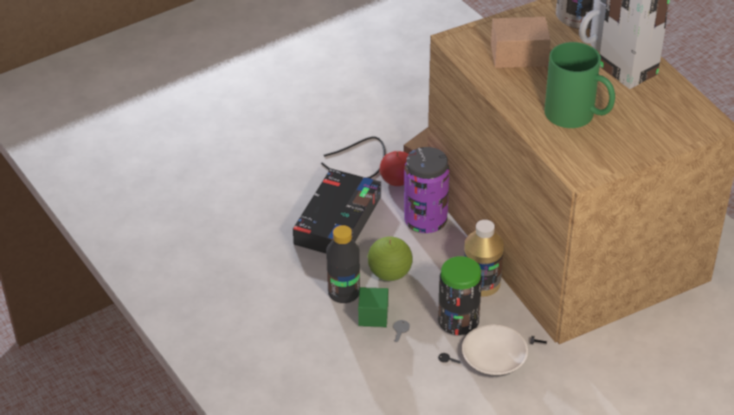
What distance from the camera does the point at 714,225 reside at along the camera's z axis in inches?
96.35

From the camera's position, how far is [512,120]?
7.688ft

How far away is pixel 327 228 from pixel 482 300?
29.9 centimetres

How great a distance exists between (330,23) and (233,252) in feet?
2.259

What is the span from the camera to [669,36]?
14.152ft

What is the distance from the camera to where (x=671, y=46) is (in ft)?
14.044

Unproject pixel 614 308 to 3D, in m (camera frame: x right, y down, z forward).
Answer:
(0.409, 0.166, 2.461)

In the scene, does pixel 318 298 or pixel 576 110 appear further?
pixel 318 298

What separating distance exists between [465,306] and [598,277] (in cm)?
21.8

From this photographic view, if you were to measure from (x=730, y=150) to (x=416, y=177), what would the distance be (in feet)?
1.745

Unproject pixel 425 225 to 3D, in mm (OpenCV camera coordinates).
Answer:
(103, 31, 2620)

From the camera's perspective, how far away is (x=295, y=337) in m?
2.465

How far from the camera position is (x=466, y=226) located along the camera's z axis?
262.5cm

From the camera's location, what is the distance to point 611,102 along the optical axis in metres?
2.281

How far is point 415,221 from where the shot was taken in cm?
262.2

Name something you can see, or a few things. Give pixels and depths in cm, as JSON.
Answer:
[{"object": "box", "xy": [520, 41], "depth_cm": 240.5}, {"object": "bottle", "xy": [486, 255], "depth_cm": 246.4}]

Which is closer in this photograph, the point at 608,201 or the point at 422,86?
the point at 608,201

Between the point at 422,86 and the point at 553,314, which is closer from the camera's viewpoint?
the point at 553,314
